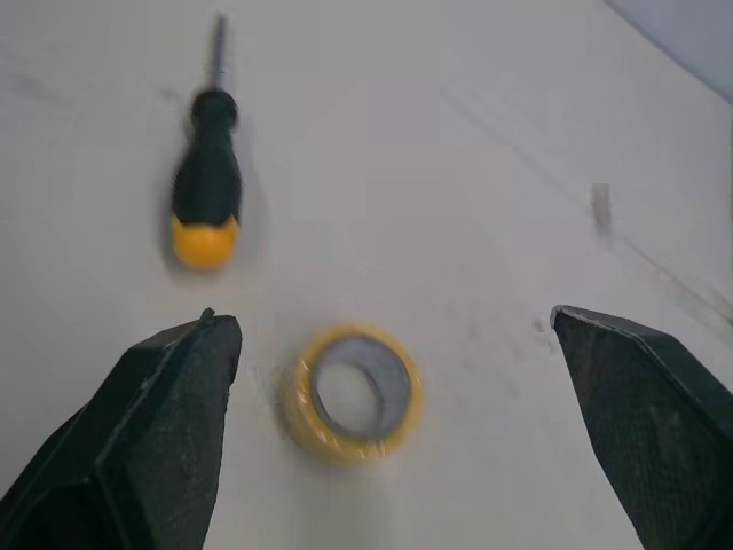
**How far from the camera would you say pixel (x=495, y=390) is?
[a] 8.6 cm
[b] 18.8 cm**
b

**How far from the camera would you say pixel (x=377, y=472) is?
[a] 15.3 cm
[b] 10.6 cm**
a

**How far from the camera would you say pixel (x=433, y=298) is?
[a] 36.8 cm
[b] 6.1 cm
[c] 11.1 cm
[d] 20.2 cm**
d

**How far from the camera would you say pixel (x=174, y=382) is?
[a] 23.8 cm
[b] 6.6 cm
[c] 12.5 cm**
b

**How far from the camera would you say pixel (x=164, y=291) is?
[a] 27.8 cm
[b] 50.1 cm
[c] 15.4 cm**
c

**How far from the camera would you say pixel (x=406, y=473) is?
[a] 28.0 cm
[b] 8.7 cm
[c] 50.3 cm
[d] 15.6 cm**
d

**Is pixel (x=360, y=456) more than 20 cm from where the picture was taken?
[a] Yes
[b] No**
b

